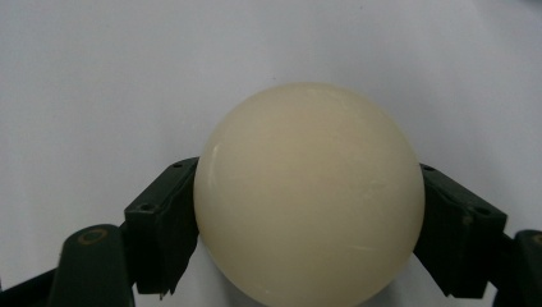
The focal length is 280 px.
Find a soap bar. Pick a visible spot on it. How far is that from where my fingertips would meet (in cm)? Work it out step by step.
Where the fingertips would meet: at (292, 169), depth ≈ 11.2 cm
Soap bar: at (309, 182), depth ≈ 6.9 cm
Forward = object depth - fingertip depth = 6.9 - 11.2 = -4.3 cm
Right of the fingertips ≈ 0.1 cm
Down from the fingertips ≈ 0.1 cm
Distance = √(forward² + right² + down²) = √((-4.3)² + 0.1² + 0.1²) = 4.3 cm
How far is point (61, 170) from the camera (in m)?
0.108
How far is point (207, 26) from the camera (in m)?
0.119
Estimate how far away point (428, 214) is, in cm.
7.8
